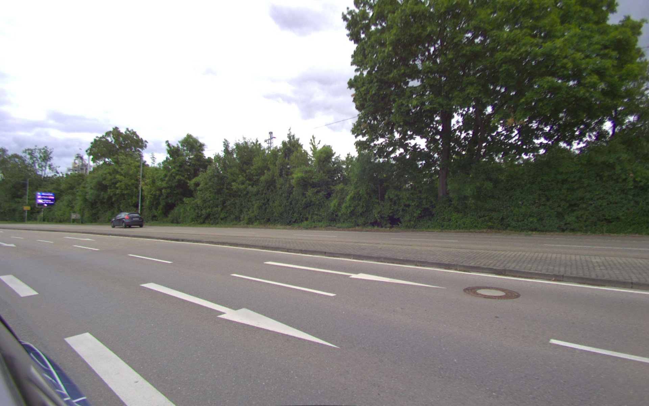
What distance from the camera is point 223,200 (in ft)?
99.5

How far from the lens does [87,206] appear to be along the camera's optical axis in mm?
47278

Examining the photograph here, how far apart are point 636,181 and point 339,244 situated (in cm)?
1279

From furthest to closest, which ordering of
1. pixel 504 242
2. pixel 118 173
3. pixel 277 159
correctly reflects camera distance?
pixel 118 173
pixel 277 159
pixel 504 242

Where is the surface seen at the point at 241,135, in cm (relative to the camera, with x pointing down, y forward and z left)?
(-567, 2976, 685)

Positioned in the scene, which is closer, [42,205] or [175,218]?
[175,218]

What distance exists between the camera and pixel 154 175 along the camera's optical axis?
38.0m

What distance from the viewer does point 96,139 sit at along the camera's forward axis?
4793cm

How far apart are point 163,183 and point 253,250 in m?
28.2

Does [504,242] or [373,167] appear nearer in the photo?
[504,242]

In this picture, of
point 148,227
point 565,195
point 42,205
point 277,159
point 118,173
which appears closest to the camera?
point 565,195

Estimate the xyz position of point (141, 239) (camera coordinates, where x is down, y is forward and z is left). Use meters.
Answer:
(1.96, 18.24, 9.63)

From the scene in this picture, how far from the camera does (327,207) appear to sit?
23.5 meters

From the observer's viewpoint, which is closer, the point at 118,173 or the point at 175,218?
the point at 175,218

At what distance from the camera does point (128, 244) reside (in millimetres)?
15591

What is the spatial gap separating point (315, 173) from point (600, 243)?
56.4ft

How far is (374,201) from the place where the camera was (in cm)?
2187

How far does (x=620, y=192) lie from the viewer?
14.5 metres

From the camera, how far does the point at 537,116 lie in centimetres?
1668

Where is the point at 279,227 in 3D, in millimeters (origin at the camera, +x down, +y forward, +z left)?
(1878, 25459, 3025)

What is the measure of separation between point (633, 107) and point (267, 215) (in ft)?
72.6

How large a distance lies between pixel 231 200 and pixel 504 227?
21.4 metres

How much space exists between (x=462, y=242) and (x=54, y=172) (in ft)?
274
